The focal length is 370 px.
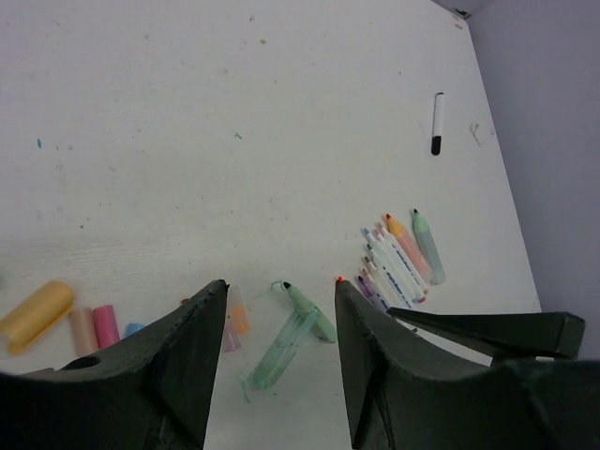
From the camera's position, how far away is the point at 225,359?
0.975ft

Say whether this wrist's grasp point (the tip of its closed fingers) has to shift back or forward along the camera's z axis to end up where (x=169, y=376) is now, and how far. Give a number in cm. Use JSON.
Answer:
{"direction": "back", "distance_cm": 7.0}

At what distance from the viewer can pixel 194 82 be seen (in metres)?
0.335

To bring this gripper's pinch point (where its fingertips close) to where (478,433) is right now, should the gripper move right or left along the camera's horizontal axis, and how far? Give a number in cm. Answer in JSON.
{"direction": "right", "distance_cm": 2.9}

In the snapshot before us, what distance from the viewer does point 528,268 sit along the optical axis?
0.674 m

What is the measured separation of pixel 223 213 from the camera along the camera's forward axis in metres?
0.324

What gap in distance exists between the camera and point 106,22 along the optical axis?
298 millimetres

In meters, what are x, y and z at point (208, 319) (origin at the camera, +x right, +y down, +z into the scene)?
(-0.030, 0.029, 0.114)

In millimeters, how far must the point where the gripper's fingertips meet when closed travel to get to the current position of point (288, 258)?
208

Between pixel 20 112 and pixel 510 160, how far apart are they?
2.629 feet

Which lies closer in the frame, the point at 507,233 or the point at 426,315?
the point at 426,315

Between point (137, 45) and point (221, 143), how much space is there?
0.107 m

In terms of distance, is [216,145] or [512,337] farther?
[216,145]

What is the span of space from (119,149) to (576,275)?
2.520 feet

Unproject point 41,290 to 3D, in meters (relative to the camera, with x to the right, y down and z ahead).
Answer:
(-0.165, 0.039, 0.225)

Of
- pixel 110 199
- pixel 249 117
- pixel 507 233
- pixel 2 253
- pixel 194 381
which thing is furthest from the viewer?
pixel 507 233

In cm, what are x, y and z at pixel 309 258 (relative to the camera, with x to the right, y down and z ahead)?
(0.4, 3.1, 37.1)

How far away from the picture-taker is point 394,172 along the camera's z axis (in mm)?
487

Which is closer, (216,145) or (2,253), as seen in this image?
(2,253)

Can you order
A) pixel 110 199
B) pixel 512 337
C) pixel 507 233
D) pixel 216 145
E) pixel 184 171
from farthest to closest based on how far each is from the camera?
pixel 507 233
pixel 216 145
pixel 184 171
pixel 110 199
pixel 512 337

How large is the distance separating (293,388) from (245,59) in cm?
32.7

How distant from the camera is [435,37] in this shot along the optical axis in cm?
65.2

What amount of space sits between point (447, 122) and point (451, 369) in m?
0.616

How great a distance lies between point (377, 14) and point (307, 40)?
0.180m

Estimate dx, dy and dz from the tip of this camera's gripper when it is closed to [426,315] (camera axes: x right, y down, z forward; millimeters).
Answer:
(89, 35, 98)

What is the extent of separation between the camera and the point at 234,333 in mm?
299

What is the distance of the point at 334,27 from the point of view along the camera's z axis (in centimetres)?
47.9
